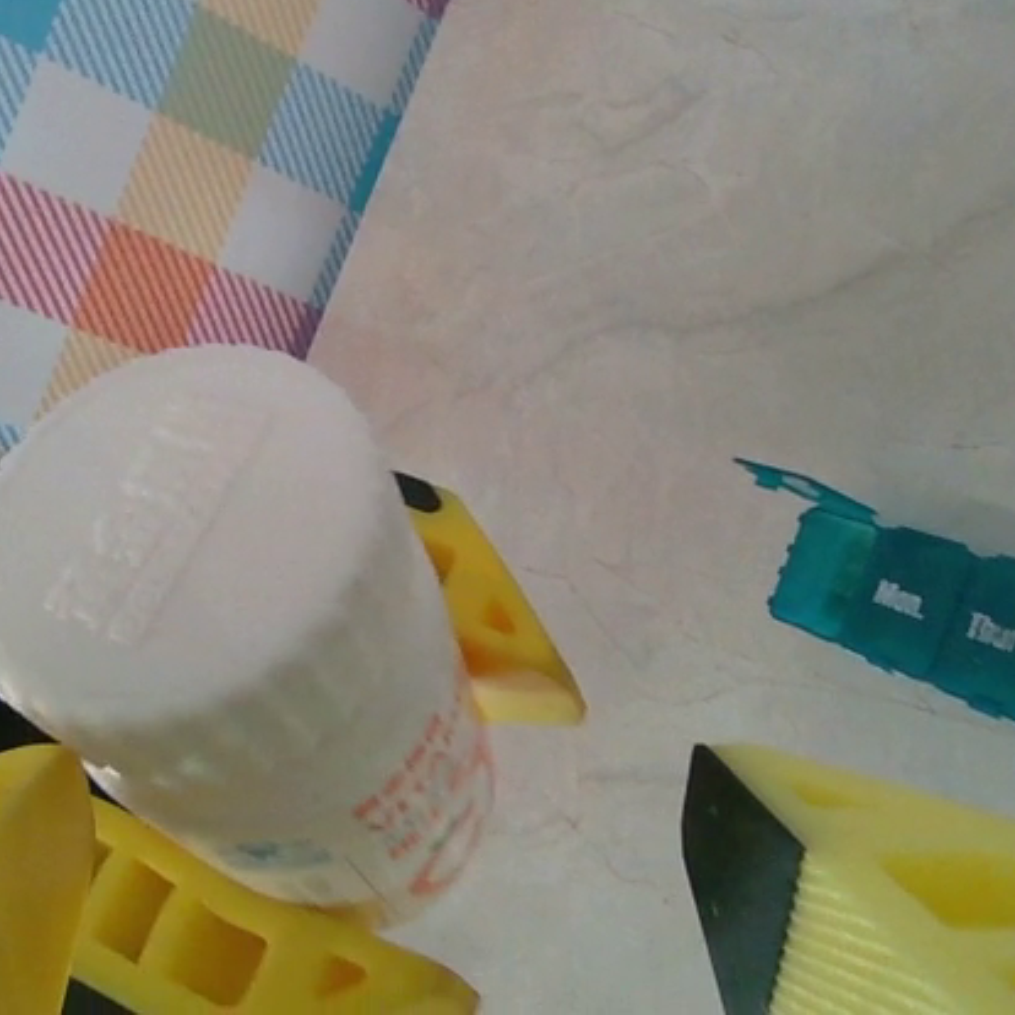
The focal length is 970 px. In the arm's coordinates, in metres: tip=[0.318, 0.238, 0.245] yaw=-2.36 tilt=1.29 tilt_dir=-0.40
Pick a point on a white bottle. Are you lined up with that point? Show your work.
White bottle: pixel (202, 596)
Going straight down, the gripper lands at: (388, 793)
Gap right in the picture ≈ 0.011 m, after correcting for the viewing angle (in raw pixels, the point is left of the landing spot)
Gap up in the picture ≈ 0.009 m
Picture right, in the arm's axes = (cos(yaw), sin(yaw)) = (cos(-2.36), sin(-2.36)) = (-0.710, -0.704)
Picture up, in the arm's axes = (-sin(yaw), cos(yaw)) = (0.704, -0.710)
Move = gap right × picture right + gap up × picture up = 0.011 × (-0.710, -0.704) + 0.009 × (0.704, -0.710) = (-0.001, -0.014) m
New position = tip + move = (0.318, 0.238) + (-0.001, -0.014) = (0.317, 0.224) m
Distance to move = √((-0.001)² + (-0.014)²) = 0.014 m
Lined up (within 0.02 m)? 0.014 < 0.02, so yes
